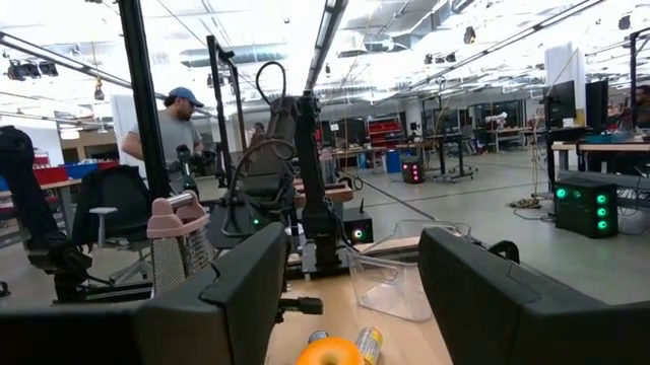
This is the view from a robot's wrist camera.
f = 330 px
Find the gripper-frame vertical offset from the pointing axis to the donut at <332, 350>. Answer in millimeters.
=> Down: 279 mm.
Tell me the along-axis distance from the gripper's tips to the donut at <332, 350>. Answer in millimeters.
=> Approx. 206 mm.
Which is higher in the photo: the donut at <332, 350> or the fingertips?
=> The fingertips.
